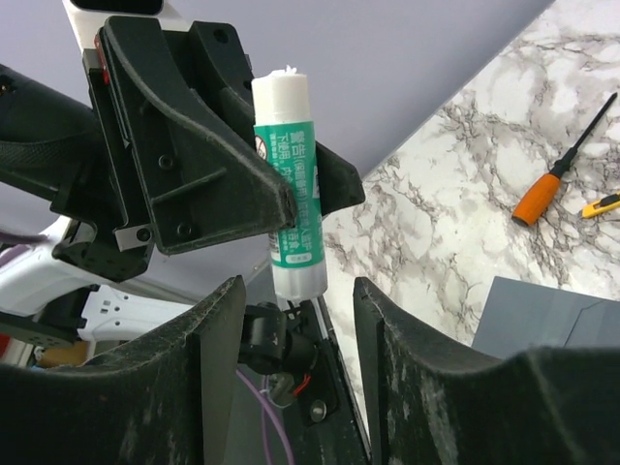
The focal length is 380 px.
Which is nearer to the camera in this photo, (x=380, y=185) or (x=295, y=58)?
(x=295, y=58)

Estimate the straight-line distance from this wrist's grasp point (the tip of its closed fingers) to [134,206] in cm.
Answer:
8.3

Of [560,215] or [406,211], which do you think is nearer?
[560,215]

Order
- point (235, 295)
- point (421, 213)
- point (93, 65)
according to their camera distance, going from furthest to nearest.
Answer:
point (421, 213)
point (93, 65)
point (235, 295)

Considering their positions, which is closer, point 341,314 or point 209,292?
point 341,314

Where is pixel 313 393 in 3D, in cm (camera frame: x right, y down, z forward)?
(0.1, 23.7, 56.5)

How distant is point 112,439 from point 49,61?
628 mm

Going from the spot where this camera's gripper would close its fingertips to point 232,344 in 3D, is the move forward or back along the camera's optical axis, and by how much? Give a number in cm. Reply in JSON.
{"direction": "back", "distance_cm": 2.5}

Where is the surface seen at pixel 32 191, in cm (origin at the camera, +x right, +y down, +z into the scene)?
(-17.2, -2.7, 23.0)

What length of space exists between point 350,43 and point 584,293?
0.46 m

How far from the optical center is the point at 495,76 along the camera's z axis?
58.3 cm

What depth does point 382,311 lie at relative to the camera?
0.10 m

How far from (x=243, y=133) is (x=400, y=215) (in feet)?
1.56

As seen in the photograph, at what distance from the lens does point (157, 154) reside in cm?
16.0

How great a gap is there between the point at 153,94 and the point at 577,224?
44.0 cm

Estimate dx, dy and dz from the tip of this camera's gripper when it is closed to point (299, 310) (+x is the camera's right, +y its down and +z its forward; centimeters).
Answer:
(-1.7, 11.1, 51.1)

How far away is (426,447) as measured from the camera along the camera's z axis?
6.0 cm

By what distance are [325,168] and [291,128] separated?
0.02m

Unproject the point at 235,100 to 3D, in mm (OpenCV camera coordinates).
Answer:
(-32, -56, 156)

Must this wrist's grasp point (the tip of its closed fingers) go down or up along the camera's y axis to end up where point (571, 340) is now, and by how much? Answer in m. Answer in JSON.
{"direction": "down", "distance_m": 0.084}

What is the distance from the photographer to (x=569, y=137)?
455 mm

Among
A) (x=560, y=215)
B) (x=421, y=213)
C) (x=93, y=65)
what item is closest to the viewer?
(x=93, y=65)

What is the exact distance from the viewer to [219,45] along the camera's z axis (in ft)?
0.57

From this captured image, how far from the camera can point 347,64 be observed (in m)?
0.60

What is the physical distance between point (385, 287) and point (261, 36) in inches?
16.10

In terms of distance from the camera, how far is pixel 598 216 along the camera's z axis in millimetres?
397

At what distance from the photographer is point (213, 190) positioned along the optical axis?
0.469 feet
